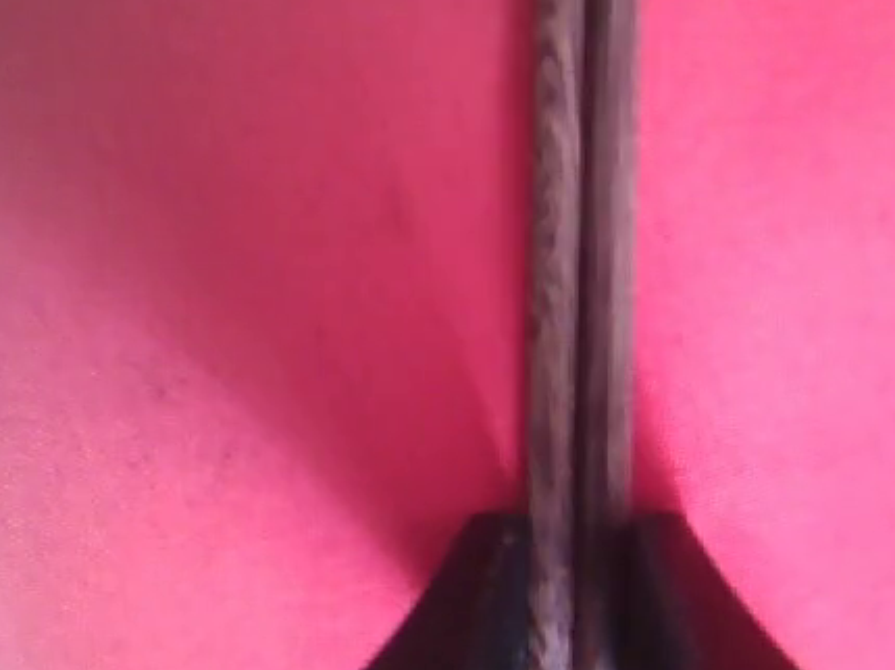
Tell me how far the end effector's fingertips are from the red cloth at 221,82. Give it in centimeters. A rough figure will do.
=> 7
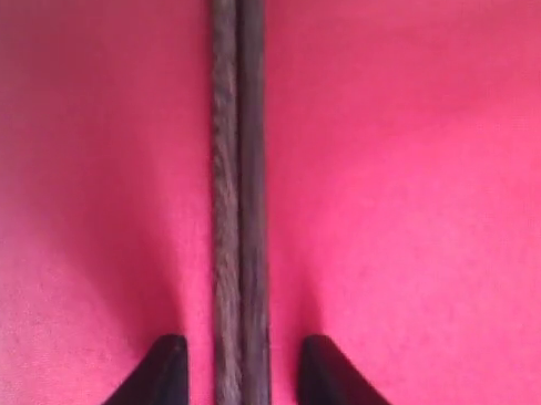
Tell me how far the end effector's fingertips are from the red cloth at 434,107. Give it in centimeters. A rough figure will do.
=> 7
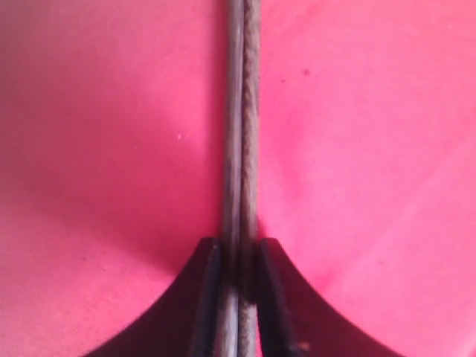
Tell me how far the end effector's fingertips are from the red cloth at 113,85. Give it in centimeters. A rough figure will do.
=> 7
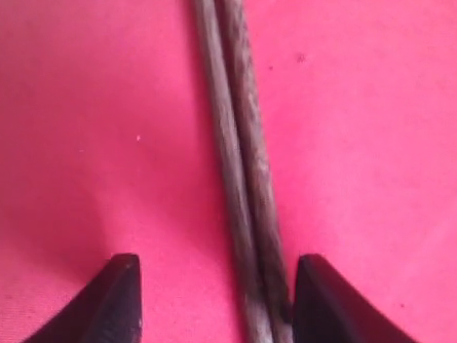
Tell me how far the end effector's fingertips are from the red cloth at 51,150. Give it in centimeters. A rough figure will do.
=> 5
